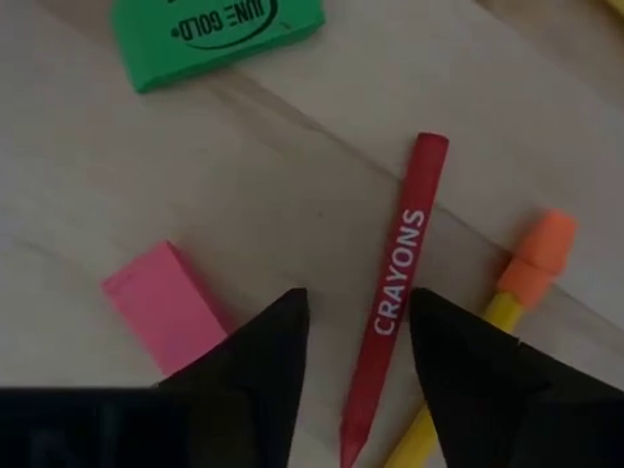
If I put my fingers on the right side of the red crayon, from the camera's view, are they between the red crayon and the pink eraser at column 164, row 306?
no
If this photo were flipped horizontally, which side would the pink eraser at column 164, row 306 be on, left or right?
right
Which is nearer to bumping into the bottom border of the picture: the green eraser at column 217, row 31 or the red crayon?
the red crayon
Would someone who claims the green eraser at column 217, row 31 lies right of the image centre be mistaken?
yes
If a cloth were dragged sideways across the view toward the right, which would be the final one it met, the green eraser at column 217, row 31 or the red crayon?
the red crayon
